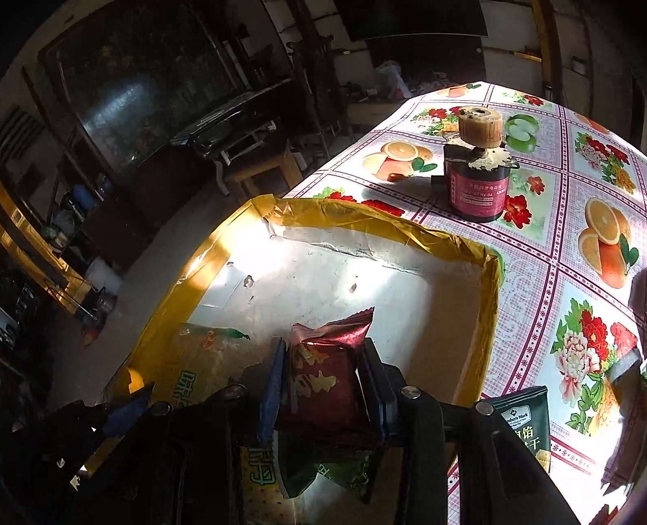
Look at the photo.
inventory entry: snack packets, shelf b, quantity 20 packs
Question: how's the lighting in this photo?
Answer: harsh and uneven, with bright sun on the table and a dark background

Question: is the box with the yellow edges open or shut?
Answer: open at the top

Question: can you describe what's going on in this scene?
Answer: a dark gripper is holding a shiny red packet over a box with yellow edges that has a few other packets in it. next to it is a table with a bright fruit and flower tablecloth, with a jar and more packets on top. the room behind is dim and cluttered, with a wooden stool and other furniture.

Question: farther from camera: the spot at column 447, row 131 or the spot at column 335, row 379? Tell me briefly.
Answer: The spot at column 447, row 131 is more distant.

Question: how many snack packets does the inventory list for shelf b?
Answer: the inventory lists 20 packs on shelf b.

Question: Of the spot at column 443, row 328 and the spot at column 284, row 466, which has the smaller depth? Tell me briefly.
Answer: The spot at column 284, row 466 is closer to the camera.

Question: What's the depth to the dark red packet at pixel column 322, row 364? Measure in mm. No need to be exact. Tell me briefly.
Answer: Approximately 101 mm.

